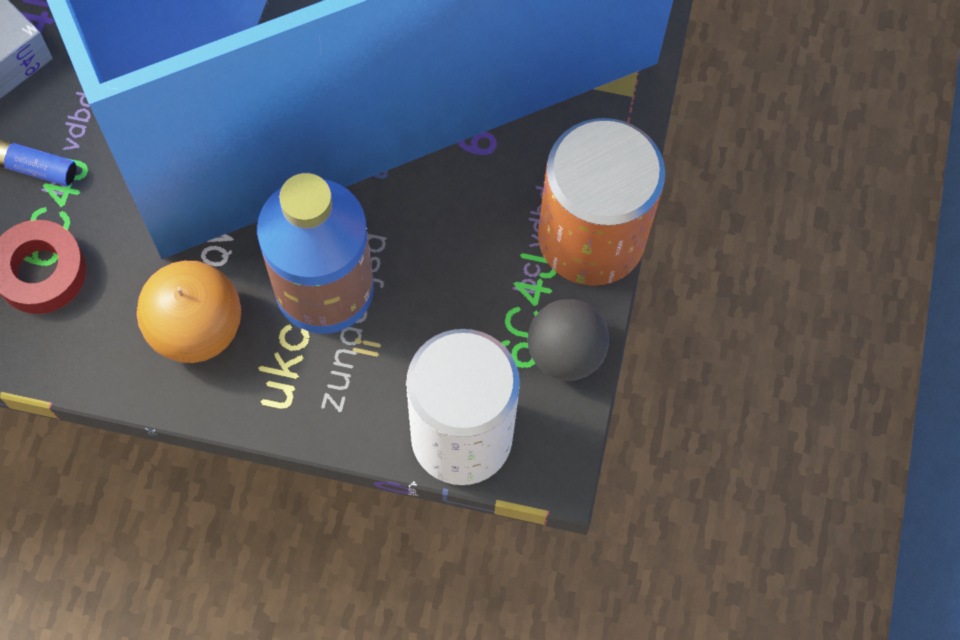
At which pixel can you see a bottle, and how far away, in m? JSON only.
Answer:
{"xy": [317, 253], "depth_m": 0.912}

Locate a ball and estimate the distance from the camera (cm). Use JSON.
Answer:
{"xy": [568, 339], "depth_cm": 96.2}

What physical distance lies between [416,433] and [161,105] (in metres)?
0.246

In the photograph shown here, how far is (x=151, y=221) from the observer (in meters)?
0.977

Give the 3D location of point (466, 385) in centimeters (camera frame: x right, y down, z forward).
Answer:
(-0.8, 3.8, 87.6)

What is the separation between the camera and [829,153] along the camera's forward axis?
179.2 cm

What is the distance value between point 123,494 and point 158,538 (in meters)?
0.063

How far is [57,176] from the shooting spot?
1.036 m

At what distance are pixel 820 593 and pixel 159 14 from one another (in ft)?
3.080

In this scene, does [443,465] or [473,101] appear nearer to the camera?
[443,465]

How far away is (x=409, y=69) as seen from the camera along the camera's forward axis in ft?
3.098

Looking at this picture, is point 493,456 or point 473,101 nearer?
point 493,456

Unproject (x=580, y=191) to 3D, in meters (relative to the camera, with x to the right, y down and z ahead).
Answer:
(0.062, -0.080, 0.934)

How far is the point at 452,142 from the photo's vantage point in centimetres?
106.4

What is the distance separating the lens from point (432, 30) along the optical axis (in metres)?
0.914

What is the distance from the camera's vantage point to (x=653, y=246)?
1746 mm

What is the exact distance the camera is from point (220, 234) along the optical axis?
103.7cm

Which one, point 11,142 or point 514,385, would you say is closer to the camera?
point 514,385

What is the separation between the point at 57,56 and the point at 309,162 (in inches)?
8.94
